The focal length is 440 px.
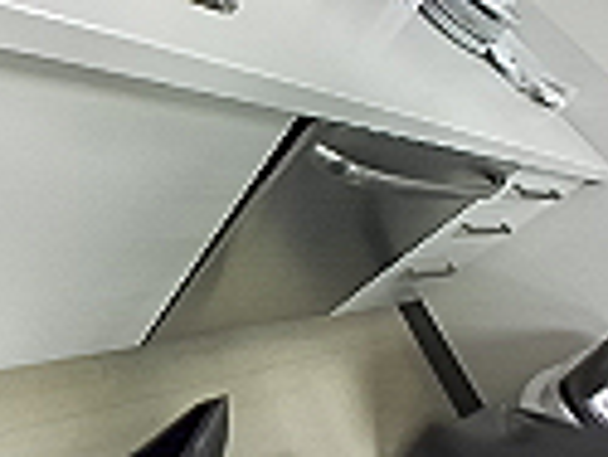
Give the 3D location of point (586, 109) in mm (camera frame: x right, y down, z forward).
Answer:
(857, -363, 1367)

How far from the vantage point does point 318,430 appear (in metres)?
1.281

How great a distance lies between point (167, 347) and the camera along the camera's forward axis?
1174mm

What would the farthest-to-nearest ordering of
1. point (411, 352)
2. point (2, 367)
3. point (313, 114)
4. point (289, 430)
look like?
1. point (411, 352)
2. point (289, 430)
3. point (2, 367)
4. point (313, 114)

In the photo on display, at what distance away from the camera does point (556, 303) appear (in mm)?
1430

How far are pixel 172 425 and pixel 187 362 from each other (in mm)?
1141

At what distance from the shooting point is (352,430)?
1.346m

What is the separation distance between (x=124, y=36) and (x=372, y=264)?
93.7cm

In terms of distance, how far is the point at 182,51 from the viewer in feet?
1.336

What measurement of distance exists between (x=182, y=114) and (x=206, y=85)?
0.069 m

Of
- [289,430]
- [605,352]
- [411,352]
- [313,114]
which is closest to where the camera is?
[313,114]

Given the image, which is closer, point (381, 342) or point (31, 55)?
point (31, 55)

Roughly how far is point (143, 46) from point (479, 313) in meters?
1.527

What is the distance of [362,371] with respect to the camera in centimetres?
151.9

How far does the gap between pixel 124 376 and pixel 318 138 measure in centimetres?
81.2

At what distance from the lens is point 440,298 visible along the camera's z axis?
1722 millimetres

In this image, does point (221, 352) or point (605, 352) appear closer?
point (605, 352)

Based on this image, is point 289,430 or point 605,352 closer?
point 605,352

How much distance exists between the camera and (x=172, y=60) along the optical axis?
41.1 centimetres

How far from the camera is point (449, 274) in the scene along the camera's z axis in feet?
5.022

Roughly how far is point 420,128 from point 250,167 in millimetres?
266

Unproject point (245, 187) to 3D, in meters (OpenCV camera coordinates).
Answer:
(-0.089, -0.063, 0.671)

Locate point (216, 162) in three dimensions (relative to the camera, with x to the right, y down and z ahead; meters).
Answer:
(-0.119, -0.089, 0.595)
